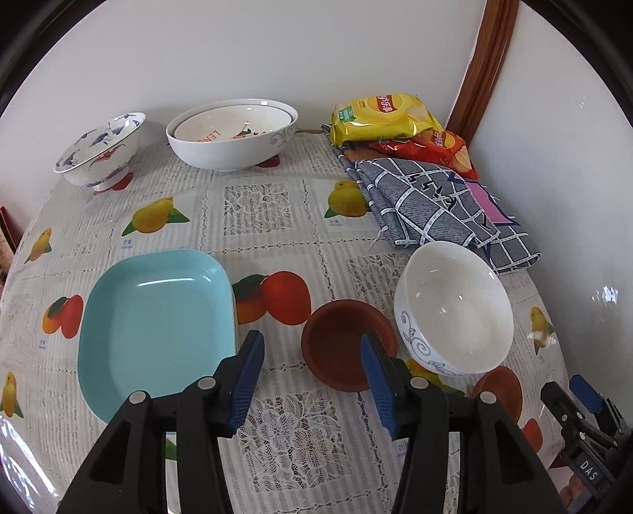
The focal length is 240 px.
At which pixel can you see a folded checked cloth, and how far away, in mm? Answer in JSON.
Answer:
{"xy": [435, 206], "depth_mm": 221}

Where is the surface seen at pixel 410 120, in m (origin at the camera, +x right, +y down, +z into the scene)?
(0.154, -0.245, 0.306)

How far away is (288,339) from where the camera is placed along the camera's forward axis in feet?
0.64

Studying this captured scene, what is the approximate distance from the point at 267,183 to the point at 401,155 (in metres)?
0.24

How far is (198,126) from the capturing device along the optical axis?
1.037 ft

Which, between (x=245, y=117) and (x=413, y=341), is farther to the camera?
(x=245, y=117)

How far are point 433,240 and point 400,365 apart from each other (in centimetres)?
17.2

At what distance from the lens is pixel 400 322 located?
173 mm

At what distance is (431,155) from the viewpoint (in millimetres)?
347

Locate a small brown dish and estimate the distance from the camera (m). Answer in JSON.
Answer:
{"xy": [344, 344], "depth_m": 0.185}

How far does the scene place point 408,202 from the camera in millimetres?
237

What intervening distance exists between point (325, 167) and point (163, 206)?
9.31 inches

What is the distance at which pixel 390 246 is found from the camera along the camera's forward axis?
0.876 ft

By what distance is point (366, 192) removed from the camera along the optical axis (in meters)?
0.30

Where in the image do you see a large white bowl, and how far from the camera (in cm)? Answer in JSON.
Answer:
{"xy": [234, 135], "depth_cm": 35.1}

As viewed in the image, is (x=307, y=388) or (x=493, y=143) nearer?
(x=307, y=388)

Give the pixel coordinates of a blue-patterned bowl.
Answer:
(101, 152)

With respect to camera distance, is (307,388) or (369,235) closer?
(307,388)

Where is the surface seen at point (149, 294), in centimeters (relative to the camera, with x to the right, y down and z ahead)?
(-14.5, 1.7, 18.1)

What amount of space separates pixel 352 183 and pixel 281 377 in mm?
255

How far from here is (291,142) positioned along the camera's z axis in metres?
0.38
